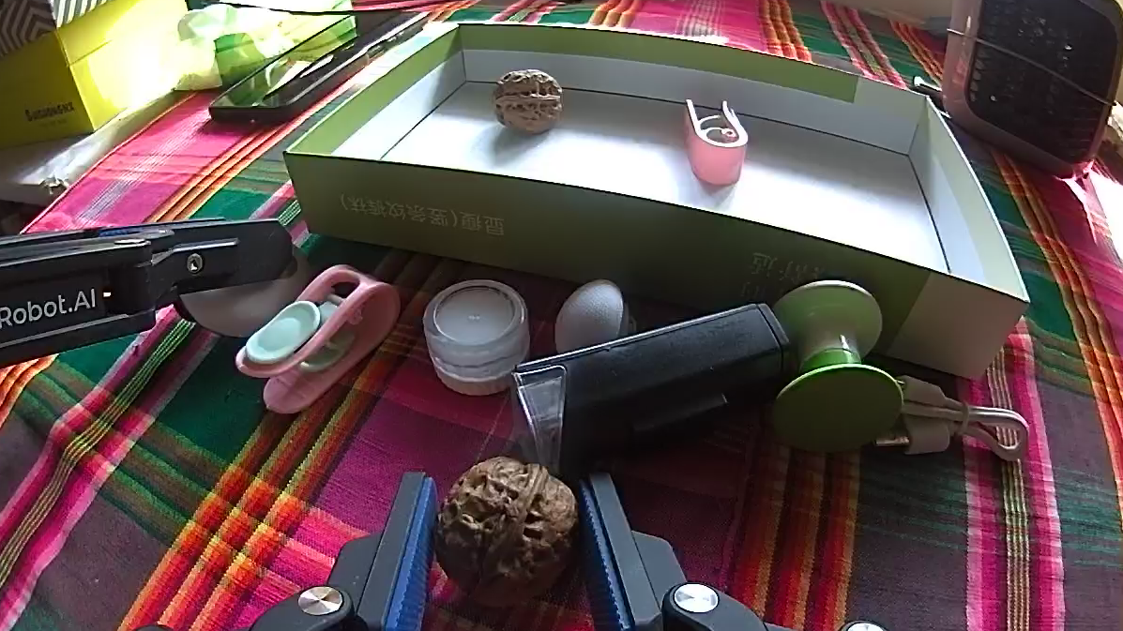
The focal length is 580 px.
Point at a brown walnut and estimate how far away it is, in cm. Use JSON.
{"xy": [505, 528], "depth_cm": 10.6}
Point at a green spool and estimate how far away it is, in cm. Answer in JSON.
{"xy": [832, 373], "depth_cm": 11.2}
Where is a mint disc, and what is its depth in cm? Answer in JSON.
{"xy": [292, 330], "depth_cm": 14.6}
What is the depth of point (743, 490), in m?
0.13
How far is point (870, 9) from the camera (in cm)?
43.0
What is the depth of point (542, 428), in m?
0.12
